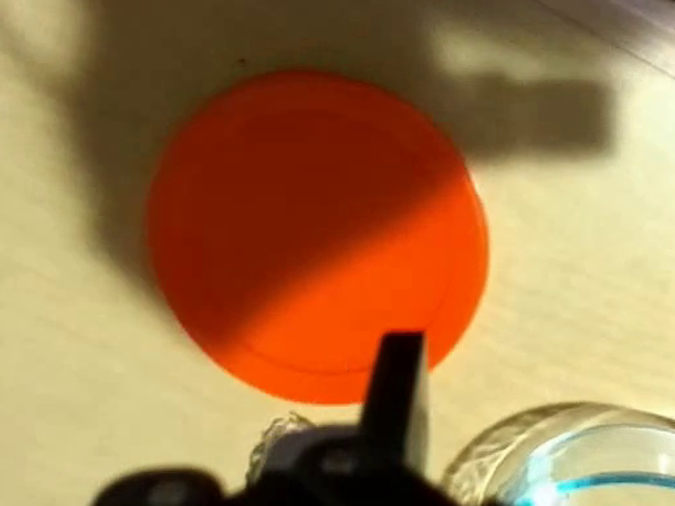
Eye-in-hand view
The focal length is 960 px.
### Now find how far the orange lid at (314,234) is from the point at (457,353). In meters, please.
~0.087 m

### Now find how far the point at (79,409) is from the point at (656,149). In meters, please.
~0.306 m

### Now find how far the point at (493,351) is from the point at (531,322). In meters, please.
~0.023 m

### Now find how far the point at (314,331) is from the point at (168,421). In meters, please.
~0.096 m

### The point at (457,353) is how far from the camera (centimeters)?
~44.8 cm

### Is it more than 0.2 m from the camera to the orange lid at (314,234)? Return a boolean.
True

